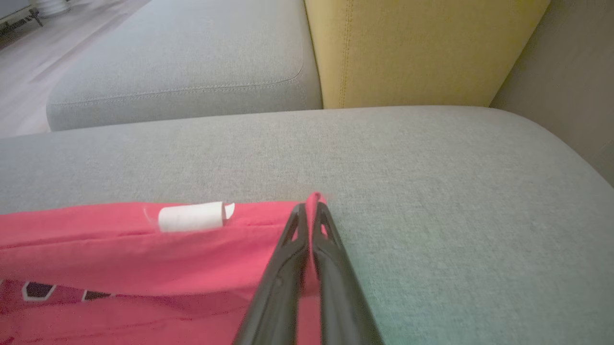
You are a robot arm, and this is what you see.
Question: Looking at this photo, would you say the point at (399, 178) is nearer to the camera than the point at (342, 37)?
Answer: Yes

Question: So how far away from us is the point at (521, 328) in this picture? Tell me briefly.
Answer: 14.0 cm.

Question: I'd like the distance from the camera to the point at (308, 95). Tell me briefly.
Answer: Approximately 46.7 cm.

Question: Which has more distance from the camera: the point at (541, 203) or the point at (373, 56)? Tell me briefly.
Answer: The point at (373, 56), by depth.

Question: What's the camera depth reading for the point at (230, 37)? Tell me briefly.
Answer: The depth is 48.8 cm.

